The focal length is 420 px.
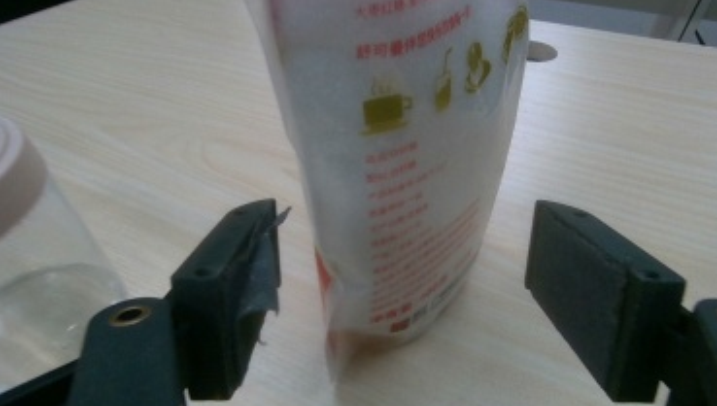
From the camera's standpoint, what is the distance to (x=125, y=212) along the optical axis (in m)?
0.251

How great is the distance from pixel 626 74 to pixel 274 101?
300 millimetres

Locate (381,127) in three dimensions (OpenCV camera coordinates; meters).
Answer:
(0.006, -0.019, 0.103)

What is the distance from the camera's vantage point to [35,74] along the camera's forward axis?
1.246 ft

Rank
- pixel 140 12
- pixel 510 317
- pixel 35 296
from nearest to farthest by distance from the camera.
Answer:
pixel 35 296
pixel 510 317
pixel 140 12

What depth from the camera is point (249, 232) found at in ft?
0.274

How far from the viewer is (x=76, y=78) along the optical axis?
372mm

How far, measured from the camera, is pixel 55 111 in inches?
13.17

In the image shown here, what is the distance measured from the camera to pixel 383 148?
4.22 inches

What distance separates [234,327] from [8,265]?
12.1 cm

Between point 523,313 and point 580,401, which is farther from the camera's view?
point 523,313

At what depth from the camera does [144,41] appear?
42.3 cm

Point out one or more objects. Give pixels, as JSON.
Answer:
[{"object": "pouch", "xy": [401, 150]}]

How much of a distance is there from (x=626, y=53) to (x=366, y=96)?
0.397 m

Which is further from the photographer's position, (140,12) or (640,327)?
(140,12)

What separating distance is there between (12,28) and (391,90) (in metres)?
0.544

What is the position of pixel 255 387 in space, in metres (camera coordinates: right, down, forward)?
(-0.042, 0.076, 0.174)

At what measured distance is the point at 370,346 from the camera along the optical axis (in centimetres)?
18.5
